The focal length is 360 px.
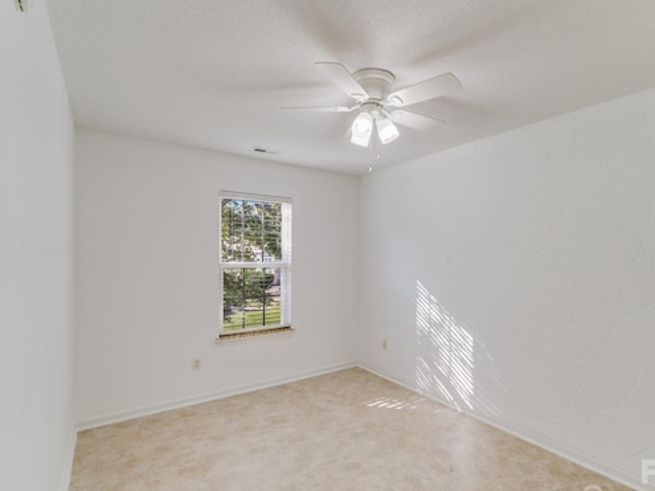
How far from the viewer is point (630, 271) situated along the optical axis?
7.13ft

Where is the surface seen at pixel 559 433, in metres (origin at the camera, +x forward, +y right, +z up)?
(2.49, 1.69, -1.37)

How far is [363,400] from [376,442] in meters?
0.79

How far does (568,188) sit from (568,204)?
116 mm

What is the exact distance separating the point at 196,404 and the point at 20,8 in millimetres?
3237

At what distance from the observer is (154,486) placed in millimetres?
2303

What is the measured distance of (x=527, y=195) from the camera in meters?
2.79

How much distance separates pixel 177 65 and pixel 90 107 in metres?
1.06

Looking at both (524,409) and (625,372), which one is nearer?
(625,372)

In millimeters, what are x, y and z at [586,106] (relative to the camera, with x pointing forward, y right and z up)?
(2392, 1786, 952)

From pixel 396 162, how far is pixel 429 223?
0.81 metres

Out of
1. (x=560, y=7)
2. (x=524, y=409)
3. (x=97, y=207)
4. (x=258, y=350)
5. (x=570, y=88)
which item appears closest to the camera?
(x=560, y=7)

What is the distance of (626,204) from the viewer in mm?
2209

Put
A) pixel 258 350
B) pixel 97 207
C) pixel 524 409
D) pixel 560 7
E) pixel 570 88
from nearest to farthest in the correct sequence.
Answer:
pixel 560 7, pixel 570 88, pixel 524 409, pixel 97 207, pixel 258 350

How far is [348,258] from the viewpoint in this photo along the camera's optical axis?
4.64 metres

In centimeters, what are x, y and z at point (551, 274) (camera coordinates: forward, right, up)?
(261, 169, -22)

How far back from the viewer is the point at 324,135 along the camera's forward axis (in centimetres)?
309

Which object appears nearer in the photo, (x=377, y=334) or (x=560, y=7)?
(x=560, y=7)

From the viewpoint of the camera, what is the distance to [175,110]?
2.70 metres

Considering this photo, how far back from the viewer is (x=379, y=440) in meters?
2.75

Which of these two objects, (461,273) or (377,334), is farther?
(377,334)

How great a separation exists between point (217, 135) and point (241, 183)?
0.73 meters

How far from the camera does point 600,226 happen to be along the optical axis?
234 cm
